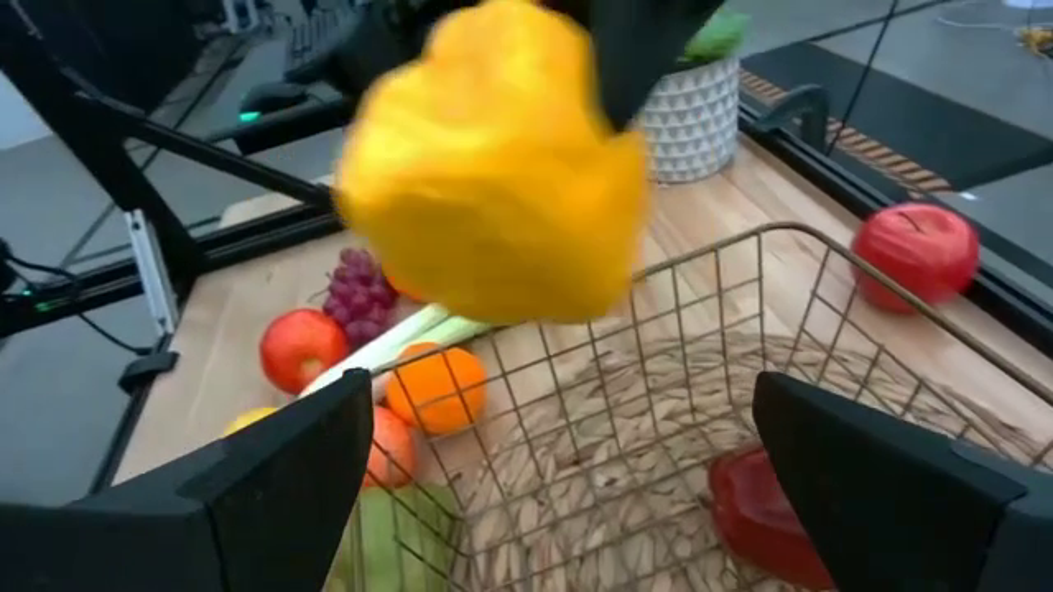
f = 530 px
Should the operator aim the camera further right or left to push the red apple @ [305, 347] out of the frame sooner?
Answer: Right
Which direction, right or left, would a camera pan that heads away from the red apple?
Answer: Right
